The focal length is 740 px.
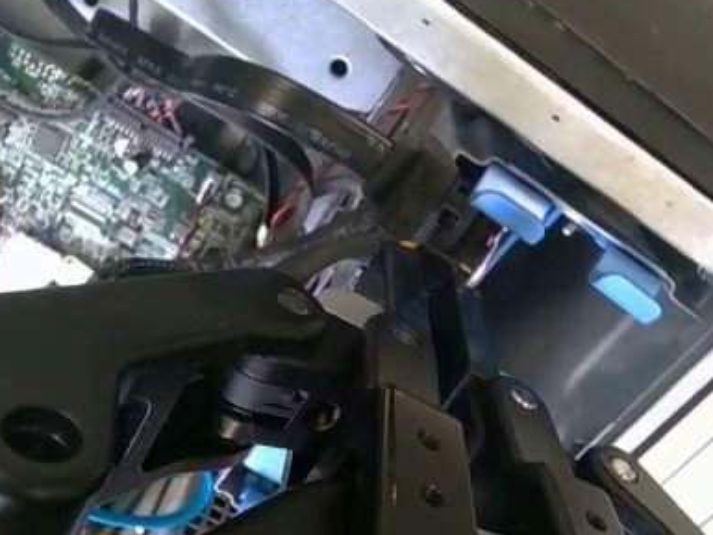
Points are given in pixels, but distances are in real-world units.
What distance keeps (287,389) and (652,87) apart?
80 millimetres

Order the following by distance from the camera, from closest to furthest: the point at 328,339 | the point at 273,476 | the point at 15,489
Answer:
the point at 15,489
the point at 328,339
the point at 273,476

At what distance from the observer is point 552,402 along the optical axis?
204 mm

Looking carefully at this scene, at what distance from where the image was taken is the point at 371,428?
0.09 metres

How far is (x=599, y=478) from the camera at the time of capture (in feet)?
0.37

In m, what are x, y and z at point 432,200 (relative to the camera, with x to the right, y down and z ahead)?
(0.012, -0.010, 0.112)

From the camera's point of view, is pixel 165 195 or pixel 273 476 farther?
pixel 165 195

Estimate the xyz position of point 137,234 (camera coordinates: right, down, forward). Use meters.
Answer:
(-0.091, -0.013, 0.312)

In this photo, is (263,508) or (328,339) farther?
(328,339)

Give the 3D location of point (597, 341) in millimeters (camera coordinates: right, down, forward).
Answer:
(67, 21, 199)

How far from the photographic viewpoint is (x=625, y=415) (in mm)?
166

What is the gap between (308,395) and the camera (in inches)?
4.38

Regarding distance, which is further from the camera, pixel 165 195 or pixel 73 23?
pixel 165 195

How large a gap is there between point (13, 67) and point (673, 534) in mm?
281

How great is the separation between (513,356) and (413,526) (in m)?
0.16

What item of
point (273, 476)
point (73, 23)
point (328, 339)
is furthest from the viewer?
point (73, 23)

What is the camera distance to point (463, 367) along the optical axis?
127 millimetres

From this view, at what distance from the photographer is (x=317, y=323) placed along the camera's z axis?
113 millimetres

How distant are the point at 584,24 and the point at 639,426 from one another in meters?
0.09

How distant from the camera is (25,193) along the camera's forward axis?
31.0 cm

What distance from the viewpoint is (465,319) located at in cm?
14.0

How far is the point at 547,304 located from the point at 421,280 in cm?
9.7

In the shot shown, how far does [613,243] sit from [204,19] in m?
0.12
